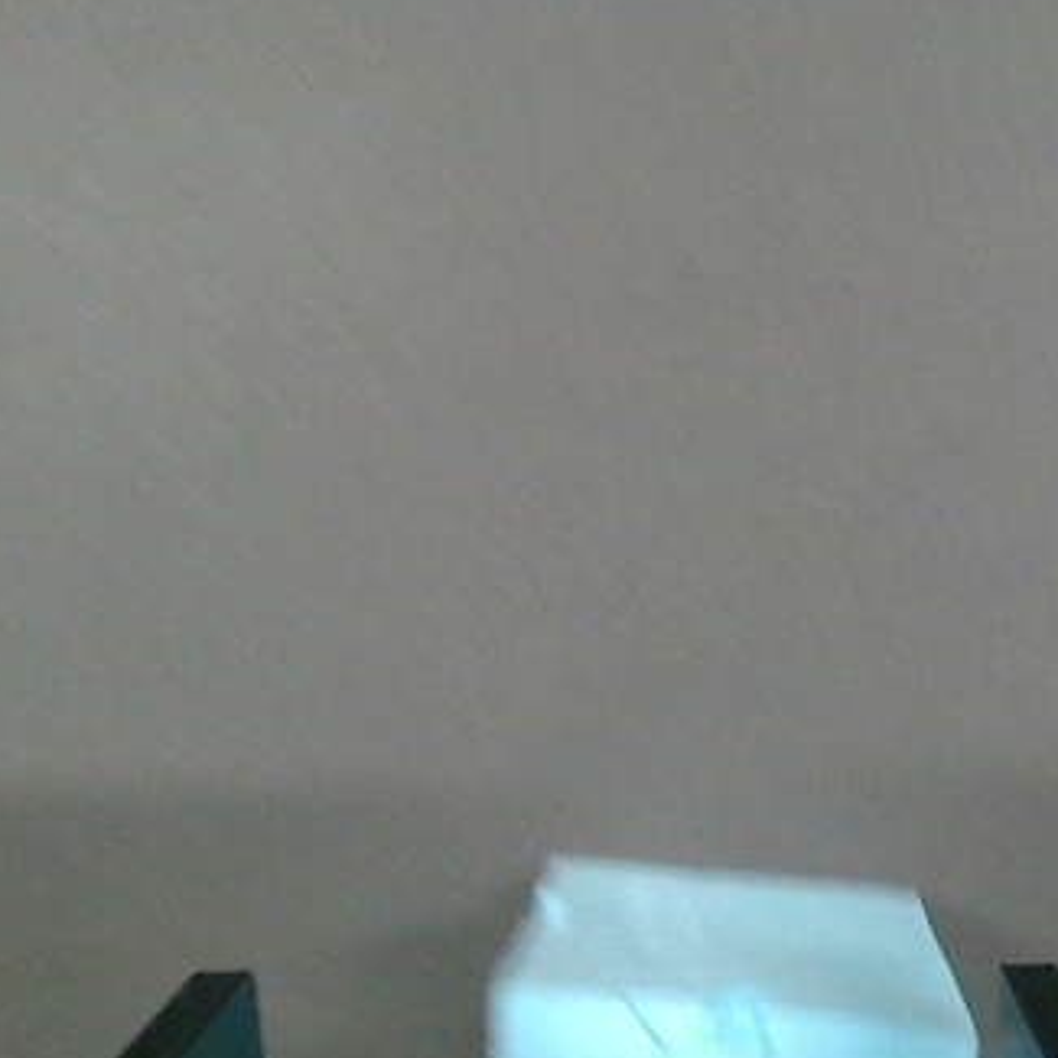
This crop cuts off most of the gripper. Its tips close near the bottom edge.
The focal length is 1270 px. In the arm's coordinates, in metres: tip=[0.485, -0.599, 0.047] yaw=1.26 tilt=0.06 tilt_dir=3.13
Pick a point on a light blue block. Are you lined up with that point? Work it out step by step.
Light blue block: pixel (727, 1056)
Spot straight below the gripper: (636, 1041)
Error right in the picture ~ 0.012 m
Error up in the picture ~ -0.002 m
Picture right, in the arm's axes = (cos(yaw), sin(yaw)) = (cos(1.26), sin(1.26)) = (0.306, 0.952)
Picture up, in the arm's axes = (-sin(yaw), cos(yaw)) = (-0.952, 0.306)
Move = error right * picture right + error up * picture up = 0.012 * (0.306, 0.952) + (-0.002) * (-0.952, 0.306) = (0.006, 0.011) m
New position = tip + move = (0.485, -0.599) + (0.006, 0.011) = (0.491, -0.588) m
Distance to move = sqrt(0.006**2 + 0.011**2) = 0.013 m
Lined up (within 0.02 m)? 0.013 < 0.02, so yes
